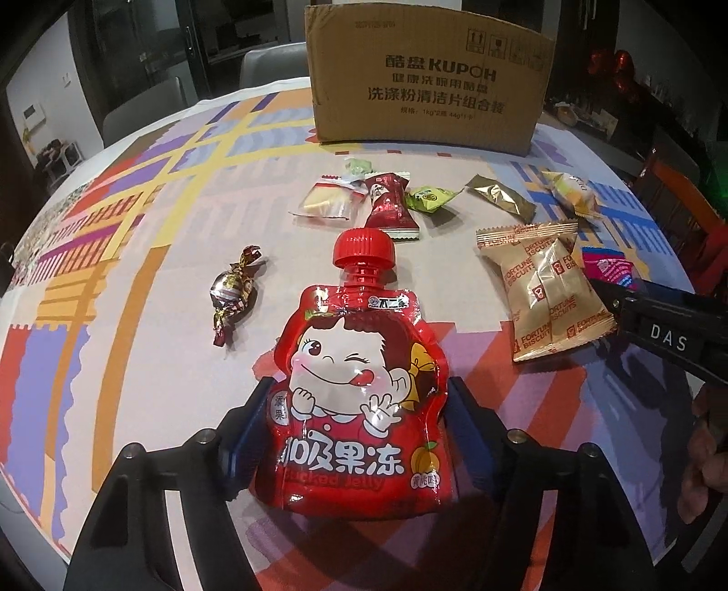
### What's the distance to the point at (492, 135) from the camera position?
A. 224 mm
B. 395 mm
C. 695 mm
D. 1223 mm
A

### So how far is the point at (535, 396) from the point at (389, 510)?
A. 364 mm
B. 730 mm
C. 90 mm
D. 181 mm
C

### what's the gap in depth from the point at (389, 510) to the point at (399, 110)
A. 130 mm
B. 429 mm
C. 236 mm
A

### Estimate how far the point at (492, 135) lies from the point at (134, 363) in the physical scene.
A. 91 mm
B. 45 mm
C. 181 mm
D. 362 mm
D

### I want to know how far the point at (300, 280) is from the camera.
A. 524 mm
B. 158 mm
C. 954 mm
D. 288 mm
B

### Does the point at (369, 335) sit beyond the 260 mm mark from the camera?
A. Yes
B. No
B

